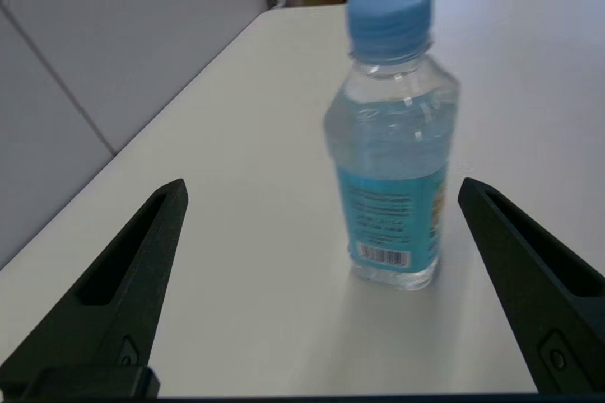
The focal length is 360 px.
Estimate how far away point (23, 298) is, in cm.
31.3
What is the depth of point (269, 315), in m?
0.254
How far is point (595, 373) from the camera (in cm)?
6.5
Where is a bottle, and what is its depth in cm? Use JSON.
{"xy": [392, 157], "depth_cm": 15.3}
